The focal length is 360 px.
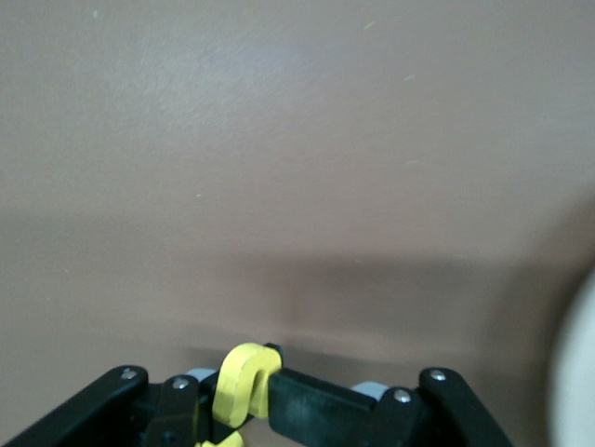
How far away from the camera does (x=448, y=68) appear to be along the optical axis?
14.6 centimetres

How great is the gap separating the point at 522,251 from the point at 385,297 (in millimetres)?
61

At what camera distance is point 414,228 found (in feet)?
0.50

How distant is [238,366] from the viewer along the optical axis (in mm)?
115

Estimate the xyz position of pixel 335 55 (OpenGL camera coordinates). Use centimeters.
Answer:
(1.5, 7.0, -14.8)

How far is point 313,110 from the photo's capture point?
0.15m

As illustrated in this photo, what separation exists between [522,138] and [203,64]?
0.14 m

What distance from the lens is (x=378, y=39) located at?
0.15 m

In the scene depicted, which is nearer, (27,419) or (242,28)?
(242,28)

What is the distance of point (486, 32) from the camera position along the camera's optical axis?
0.473 feet

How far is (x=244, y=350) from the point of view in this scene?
0.12 metres

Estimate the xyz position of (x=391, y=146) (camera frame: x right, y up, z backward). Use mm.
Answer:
(39, 33, -150)

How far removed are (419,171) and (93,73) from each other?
14.5cm

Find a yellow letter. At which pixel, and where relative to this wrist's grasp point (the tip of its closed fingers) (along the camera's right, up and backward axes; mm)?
(240, 382), offset (-8, 10, 51)

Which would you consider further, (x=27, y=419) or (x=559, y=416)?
(x=27, y=419)

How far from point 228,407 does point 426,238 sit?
0.332ft

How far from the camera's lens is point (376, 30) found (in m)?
0.15
